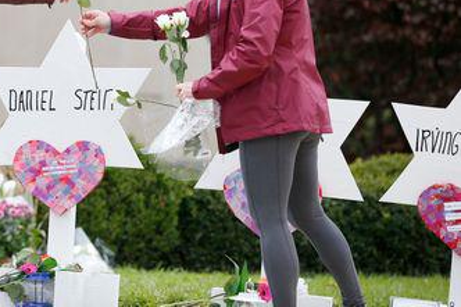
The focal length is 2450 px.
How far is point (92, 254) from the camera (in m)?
12.125
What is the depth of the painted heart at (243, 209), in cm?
952.3
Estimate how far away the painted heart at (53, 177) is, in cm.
949.2
